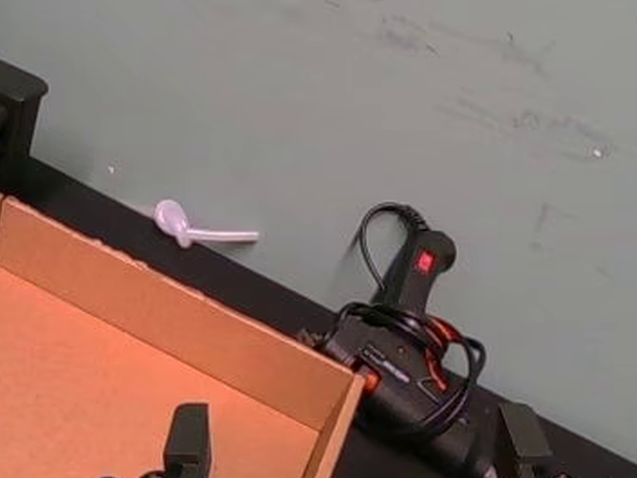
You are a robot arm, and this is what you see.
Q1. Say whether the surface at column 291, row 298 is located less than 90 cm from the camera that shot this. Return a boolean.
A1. True

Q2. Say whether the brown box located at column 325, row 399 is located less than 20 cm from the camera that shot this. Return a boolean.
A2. False

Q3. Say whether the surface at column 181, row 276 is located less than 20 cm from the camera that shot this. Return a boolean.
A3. False

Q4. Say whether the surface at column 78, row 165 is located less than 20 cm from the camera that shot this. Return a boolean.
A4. False

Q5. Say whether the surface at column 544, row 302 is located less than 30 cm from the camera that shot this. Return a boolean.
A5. False

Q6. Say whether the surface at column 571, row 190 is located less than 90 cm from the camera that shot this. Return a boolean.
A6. True

